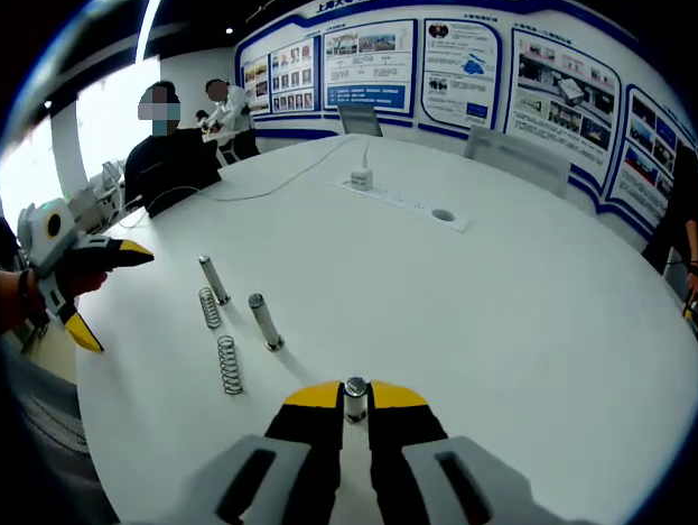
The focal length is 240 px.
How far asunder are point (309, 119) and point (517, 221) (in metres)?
3.044

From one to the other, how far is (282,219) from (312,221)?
0.163 feet

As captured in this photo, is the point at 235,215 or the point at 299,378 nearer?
the point at 299,378

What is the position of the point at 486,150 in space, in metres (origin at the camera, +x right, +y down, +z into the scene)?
(0.524, -0.435, 0.722)

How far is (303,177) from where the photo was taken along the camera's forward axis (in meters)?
0.512

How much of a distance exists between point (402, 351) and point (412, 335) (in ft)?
0.063

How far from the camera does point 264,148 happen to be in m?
3.675

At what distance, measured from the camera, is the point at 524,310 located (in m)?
0.210

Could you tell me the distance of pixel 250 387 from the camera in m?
0.156

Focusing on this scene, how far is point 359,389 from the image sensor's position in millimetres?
104

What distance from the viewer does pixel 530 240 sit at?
1.067 ft

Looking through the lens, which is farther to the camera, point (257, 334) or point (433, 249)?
point (433, 249)

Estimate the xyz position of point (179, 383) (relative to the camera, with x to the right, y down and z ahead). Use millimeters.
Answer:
(-151, 104, 148)

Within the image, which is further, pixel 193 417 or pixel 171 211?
pixel 171 211

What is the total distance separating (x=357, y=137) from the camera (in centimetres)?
95.1

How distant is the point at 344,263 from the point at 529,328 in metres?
0.224

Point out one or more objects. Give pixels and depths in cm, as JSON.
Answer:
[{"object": "pin", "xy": [356, 387], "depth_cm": 10.6}]

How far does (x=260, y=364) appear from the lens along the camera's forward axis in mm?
173
